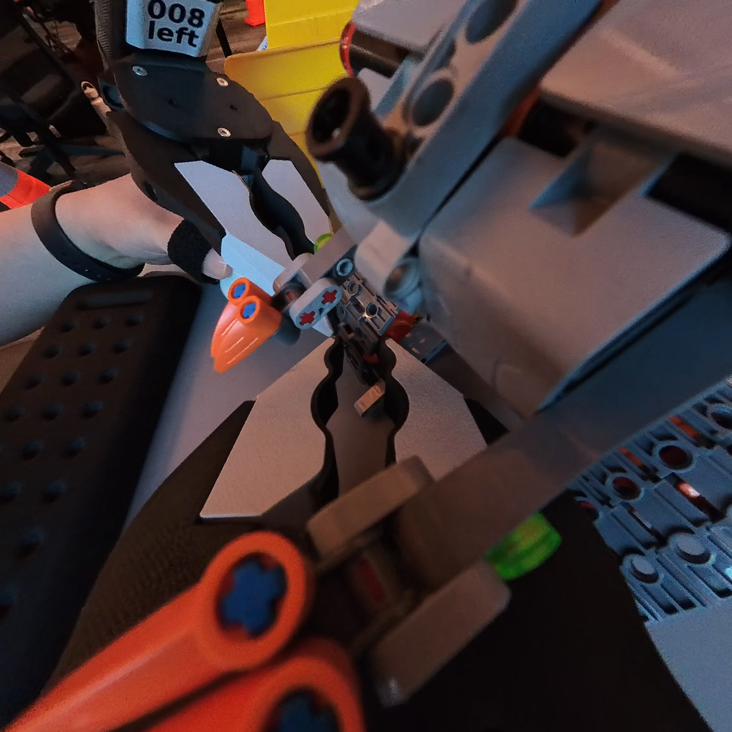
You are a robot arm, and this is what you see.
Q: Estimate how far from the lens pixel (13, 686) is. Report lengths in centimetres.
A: ~11 cm.
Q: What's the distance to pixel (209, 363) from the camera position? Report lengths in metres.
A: ~0.21 m.
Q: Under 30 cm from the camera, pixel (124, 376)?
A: Yes.
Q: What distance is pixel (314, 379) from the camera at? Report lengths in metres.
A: ~0.10 m.
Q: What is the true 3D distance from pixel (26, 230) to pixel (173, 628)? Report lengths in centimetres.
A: ~29 cm.
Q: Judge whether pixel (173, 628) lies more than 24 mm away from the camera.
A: Yes.
